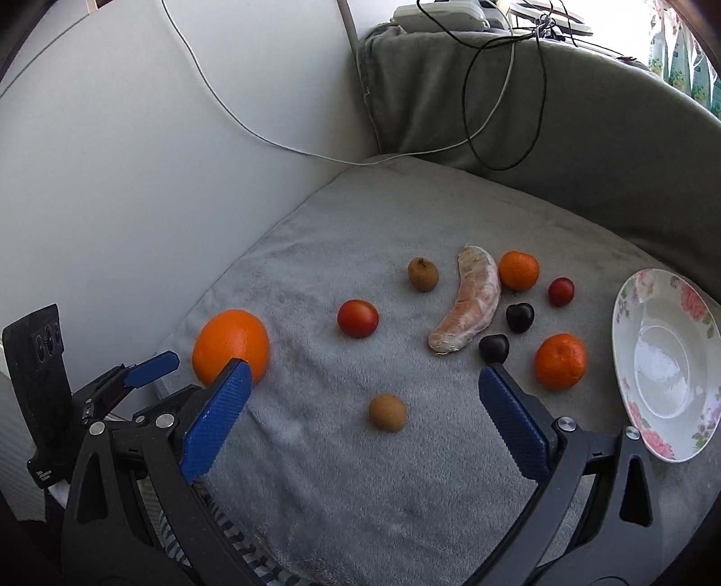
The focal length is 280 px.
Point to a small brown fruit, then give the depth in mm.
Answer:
(388, 412), 169 mm

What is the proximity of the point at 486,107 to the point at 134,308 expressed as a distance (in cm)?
48.7

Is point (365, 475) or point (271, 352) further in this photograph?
point (271, 352)

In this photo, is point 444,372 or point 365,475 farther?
point 444,372

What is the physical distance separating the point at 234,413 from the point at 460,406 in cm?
15.0

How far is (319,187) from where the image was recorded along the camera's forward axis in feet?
1.296

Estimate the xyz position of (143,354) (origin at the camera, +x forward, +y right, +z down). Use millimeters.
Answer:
(275, -287, 91)

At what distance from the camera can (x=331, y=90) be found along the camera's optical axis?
12.89 inches

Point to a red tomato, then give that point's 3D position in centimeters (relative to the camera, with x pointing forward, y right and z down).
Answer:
[358,318], at (21.7, -0.3, 2.6)

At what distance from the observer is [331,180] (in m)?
0.403

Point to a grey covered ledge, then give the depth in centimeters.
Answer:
[563,112], 19.6 centimeters

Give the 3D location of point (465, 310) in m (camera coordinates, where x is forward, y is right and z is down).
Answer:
(0.206, 0.080, 0.020)

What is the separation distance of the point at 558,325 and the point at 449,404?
11.5 cm

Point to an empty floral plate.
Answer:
[631, 360]

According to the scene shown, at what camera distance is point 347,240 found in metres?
0.305

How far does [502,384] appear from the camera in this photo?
0.280ft

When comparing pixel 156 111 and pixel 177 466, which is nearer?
pixel 177 466

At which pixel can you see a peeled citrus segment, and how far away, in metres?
(471, 311), 0.200 metres

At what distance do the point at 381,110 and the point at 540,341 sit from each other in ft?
1.202

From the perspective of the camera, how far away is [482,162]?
32.8 centimetres

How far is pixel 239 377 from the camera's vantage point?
3.77 inches

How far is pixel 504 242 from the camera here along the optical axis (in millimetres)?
253

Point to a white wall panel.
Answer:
[134, 157]
